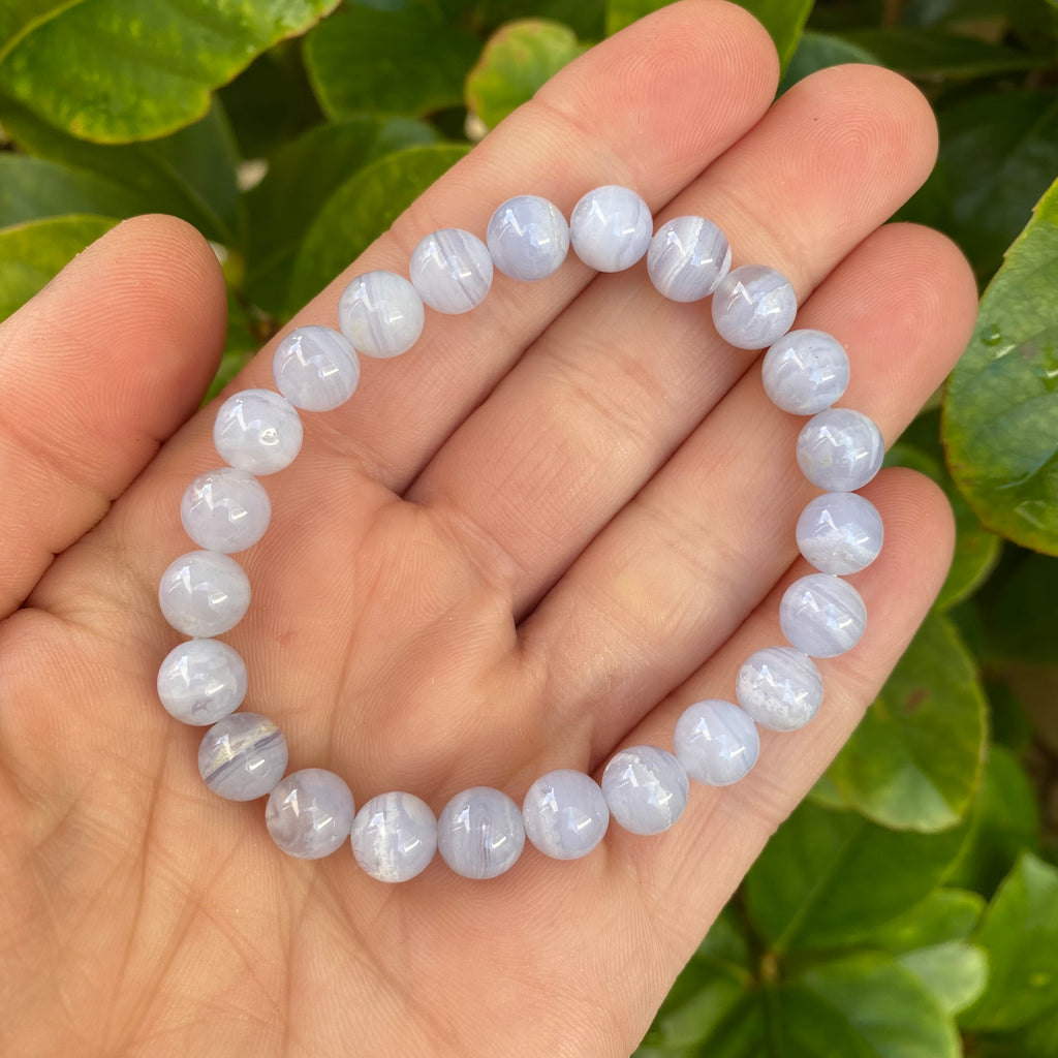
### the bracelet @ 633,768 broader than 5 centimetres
Yes.

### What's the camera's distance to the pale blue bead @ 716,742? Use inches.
~5.6 inches.

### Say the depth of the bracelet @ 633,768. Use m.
~0.143 metres.

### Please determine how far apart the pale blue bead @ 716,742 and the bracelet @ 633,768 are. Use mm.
~8 millimetres.

